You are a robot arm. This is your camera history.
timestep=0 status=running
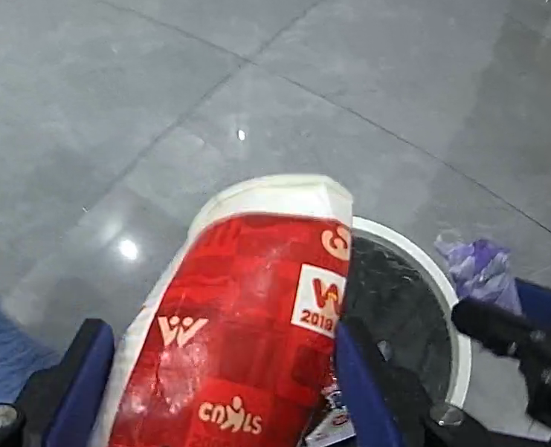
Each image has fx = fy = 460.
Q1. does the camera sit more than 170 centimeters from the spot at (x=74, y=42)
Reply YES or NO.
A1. NO.

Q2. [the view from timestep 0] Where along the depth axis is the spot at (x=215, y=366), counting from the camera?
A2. About 10.5 centimeters.

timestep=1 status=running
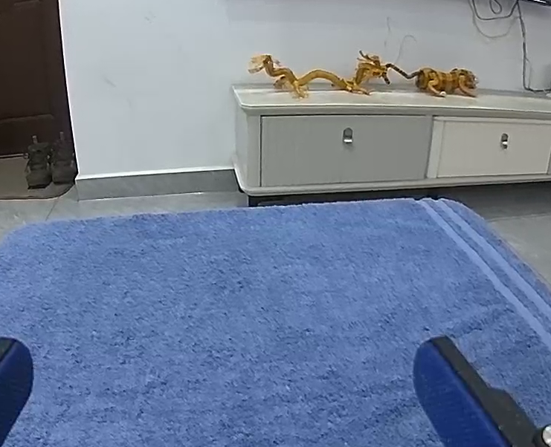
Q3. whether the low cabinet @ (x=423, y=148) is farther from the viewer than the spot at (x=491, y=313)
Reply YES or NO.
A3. YES.

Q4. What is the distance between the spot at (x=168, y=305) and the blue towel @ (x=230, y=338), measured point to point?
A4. About 7.0 centimeters.

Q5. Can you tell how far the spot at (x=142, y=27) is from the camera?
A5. About 139.3 centimeters.

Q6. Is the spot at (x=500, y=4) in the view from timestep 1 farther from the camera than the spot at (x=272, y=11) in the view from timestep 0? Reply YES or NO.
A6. YES.

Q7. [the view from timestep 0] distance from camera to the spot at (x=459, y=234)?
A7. About 76.6 centimeters.

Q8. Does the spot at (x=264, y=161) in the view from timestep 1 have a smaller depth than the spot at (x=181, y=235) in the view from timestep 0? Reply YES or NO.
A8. NO.

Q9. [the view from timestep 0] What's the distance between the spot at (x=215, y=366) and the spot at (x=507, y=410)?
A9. About 69.0 centimeters.

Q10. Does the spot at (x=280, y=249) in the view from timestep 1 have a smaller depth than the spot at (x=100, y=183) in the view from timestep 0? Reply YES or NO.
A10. YES.

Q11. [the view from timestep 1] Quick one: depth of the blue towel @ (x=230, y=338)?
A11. About 35.5 centimeters.

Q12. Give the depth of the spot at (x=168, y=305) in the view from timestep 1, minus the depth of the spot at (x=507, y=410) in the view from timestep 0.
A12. -22.6 centimeters.

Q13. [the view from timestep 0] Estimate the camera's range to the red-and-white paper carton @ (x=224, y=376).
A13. About 10.4 centimeters.

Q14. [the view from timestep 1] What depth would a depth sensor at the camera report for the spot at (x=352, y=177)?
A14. About 146.6 centimeters.

